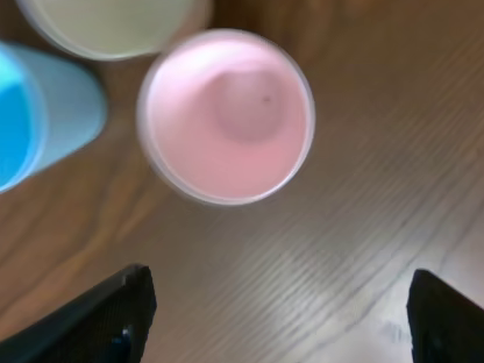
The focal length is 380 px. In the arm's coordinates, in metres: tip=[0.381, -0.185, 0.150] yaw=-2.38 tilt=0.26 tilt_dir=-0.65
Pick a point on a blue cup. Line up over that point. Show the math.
Blue cup: at (6, 105)
Going straight down, the gripper lands at: (287, 171)
Offset right in the image ~ -0.174 m
Offset up in the image ~ 0.044 m
Image right, in the arm's axes = (cos(yaw), sin(yaw)) = (cos(-2.38), sin(-2.38)) = (-0.724, -0.690)
Image up, in the arm's axes = (-sin(yaw), cos(yaw)) = (0.690, -0.724)
Move = offset right * image right + offset up * image up = -0.174 * (-0.724, -0.690) + 0.044 * (0.690, -0.724) = (0.156, 0.088) m
Target = tip + move = (0.381, -0.185) + (0.156, 0.088) = (0.537, -0.097) m
Length of the move = sqrt(0.156**2 + 0.088**2) = 0.179 m
Lined up to begin with (within 0.02 m)? 0.179 >= 0.02, so no
